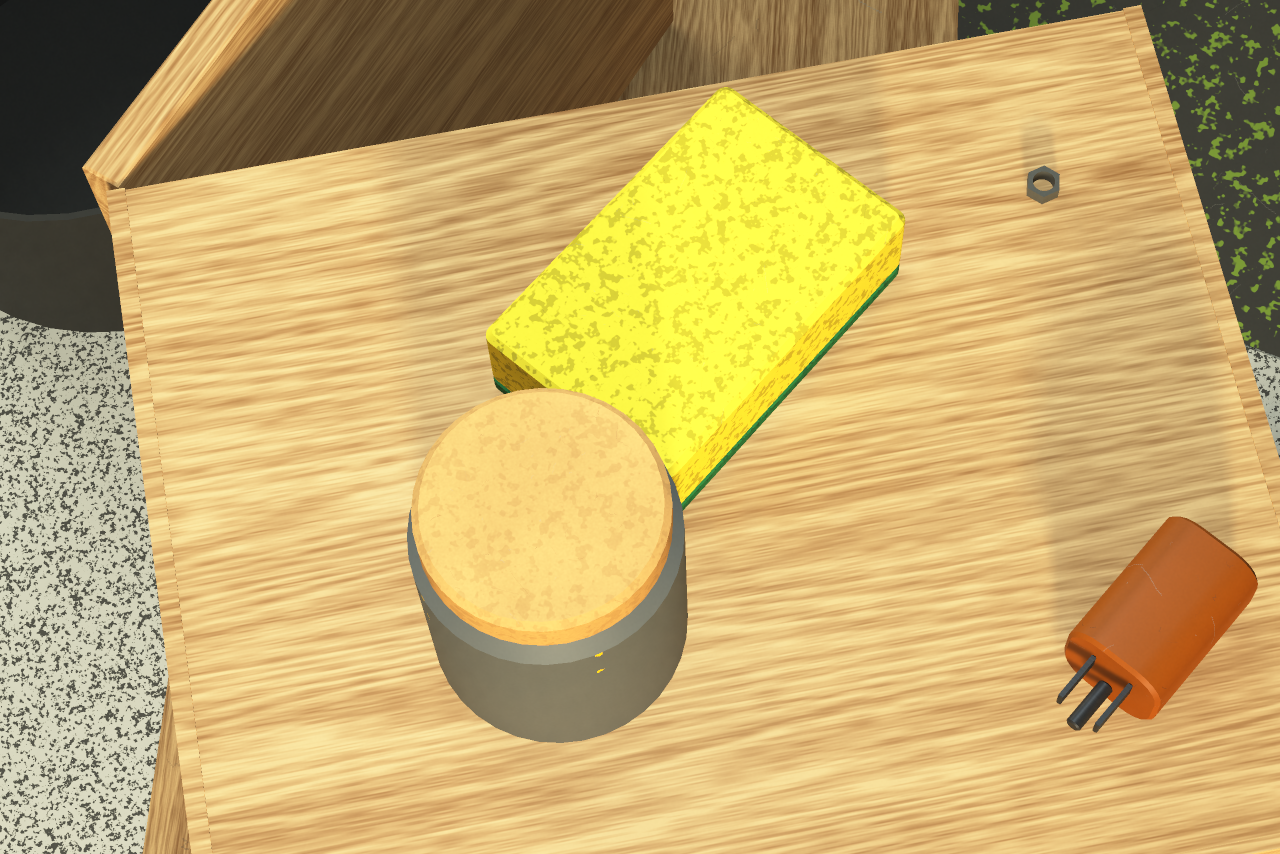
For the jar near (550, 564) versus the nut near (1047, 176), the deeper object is the nut.
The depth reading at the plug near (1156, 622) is 77.0 centimetres.
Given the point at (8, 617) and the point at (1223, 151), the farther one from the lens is the point at (1223, 151).
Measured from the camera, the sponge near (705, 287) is 81.0 centimetres away.
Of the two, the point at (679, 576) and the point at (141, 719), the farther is the point at (141, 719).
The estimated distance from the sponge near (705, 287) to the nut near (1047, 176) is 12.4 centimetres.
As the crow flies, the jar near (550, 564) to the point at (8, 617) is 55.0 centimetres.
